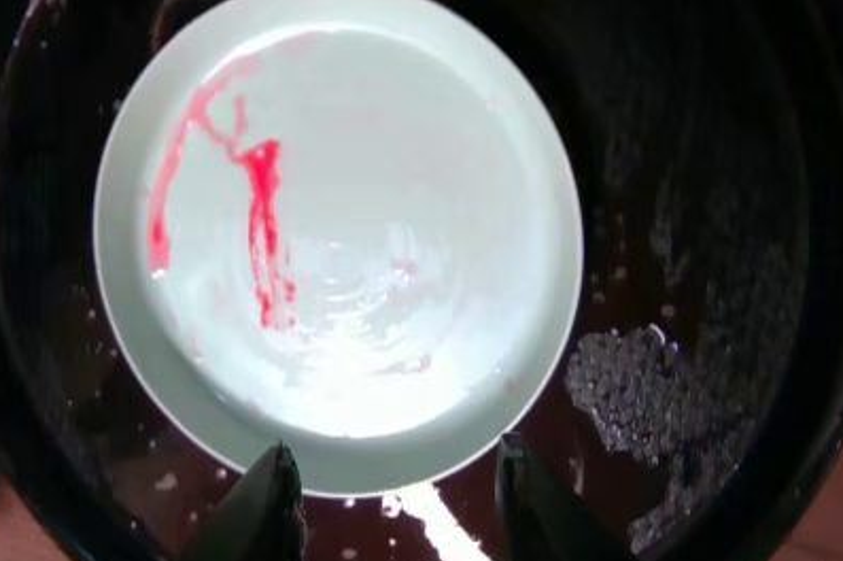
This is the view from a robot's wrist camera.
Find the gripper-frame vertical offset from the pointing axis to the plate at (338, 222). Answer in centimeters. Shift 3.0 cm down.
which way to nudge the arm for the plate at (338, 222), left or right Confirmed: left.
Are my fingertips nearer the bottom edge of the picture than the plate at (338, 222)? Yes.
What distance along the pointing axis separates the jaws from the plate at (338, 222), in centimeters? About 16.7 cm along the axis.
